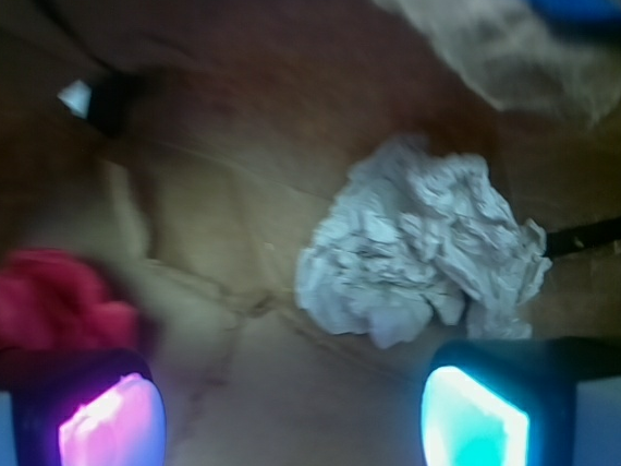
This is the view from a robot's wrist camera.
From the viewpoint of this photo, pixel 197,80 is 12.1 centimeters away.
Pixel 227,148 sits 13.6 centimeters from the camera.
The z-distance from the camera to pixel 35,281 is 8.1 centimeters.
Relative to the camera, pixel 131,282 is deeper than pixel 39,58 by 5.7 centimeters.
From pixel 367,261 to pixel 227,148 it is 6.8 centimeters.
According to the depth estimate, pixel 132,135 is 12.7 centimeters from the camera.
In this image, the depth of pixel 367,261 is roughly 11.1 centimeters.
